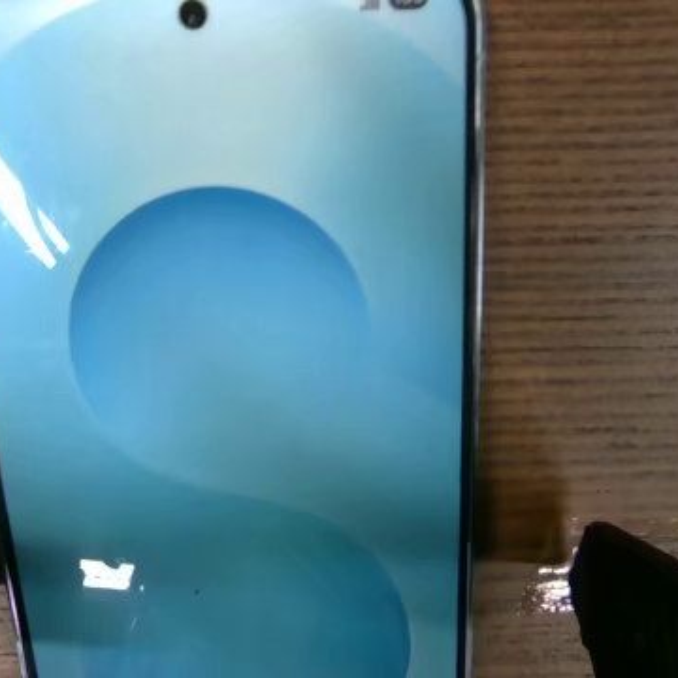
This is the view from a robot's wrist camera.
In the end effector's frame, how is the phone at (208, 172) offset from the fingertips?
left by 0.9 cm, up by 5.6 cm, forward by 1.4 cm
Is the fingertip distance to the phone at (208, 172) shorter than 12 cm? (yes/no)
yes
